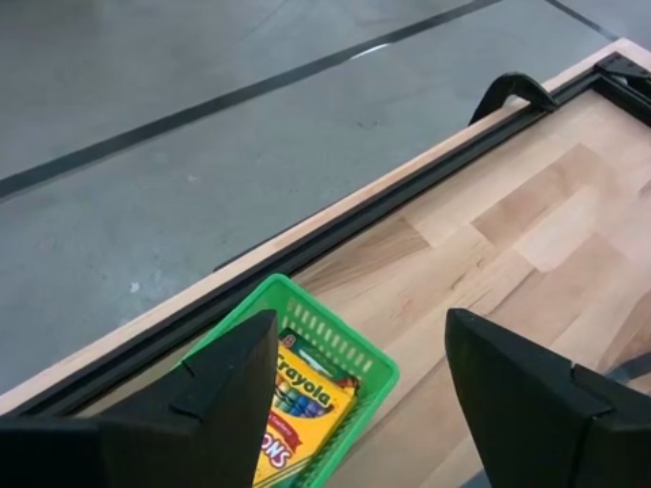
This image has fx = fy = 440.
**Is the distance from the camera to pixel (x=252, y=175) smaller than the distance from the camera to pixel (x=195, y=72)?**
yes

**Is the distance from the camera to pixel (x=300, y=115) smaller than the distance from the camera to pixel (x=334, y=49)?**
yes

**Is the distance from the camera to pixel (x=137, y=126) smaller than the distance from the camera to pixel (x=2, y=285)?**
no

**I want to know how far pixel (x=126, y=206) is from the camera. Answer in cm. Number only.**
142

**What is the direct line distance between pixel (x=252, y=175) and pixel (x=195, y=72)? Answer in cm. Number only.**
62

